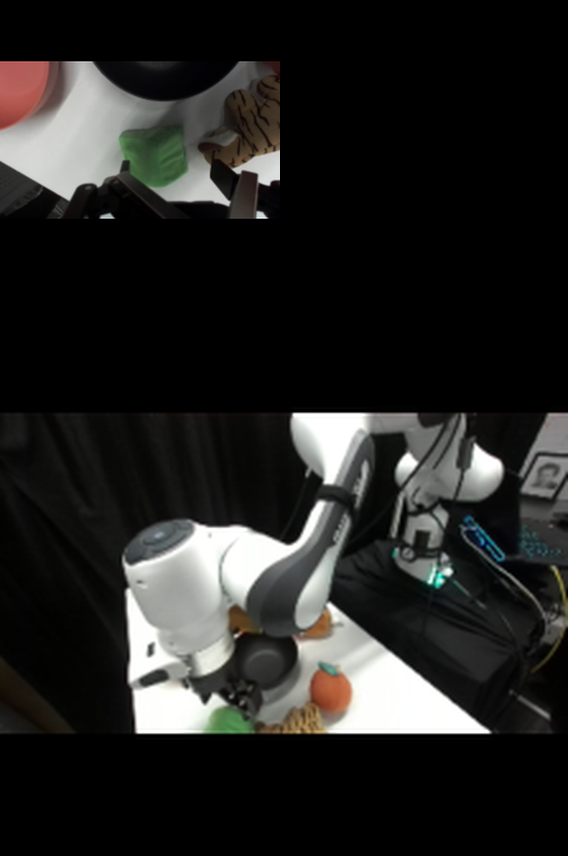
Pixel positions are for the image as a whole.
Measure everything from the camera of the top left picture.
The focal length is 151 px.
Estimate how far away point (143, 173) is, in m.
0.20
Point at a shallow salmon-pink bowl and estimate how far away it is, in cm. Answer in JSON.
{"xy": [25, 90], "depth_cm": 21.3}
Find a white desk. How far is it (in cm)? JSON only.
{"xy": [88, 138], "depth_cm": 23.4}
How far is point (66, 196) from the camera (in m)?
0.26
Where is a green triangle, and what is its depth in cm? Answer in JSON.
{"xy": [154, 155], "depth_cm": 19.4}
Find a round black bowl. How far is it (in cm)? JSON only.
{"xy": [165, 78], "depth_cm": 20.3}
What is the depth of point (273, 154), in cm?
24.8
